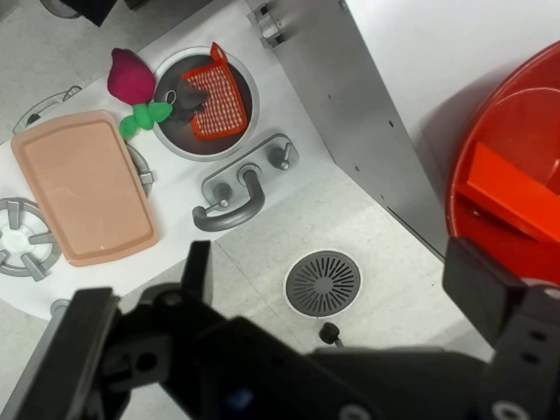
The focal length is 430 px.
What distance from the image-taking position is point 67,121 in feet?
1.881

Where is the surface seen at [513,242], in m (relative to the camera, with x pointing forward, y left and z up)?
(0.289, -0.151, -0.021)

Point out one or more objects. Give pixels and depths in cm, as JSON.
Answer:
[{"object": "orange block", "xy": [516, 195], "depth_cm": 26.7}, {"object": "plush toy", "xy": [132, 79], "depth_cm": 56.2}, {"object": "red bowl", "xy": [534, 123], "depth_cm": 27.9}, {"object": "red checked mitt", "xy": [219, 108], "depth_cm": 63.8}, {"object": "pink tray", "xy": [84, 186], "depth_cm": 60.9}, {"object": "round grey sink", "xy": [181, 135], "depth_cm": 64.4}]

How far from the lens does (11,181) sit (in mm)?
605

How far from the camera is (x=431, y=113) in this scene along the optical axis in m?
0.277

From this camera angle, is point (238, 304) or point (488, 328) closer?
point (488, 328)

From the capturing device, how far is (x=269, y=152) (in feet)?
2.126

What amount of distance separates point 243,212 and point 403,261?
2.816 ft

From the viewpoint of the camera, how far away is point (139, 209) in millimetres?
636

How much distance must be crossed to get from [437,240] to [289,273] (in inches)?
34.75

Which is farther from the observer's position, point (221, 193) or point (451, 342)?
point (451, 342)

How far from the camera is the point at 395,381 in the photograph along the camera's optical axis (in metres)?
0.088

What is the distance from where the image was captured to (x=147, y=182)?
640 mm

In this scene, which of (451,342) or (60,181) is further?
(451,342)

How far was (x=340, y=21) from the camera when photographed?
269mm

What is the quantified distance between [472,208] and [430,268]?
3.518ft

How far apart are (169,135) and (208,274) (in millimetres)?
536

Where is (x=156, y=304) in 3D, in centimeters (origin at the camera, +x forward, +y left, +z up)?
(11.0, 3.2, -2.5)
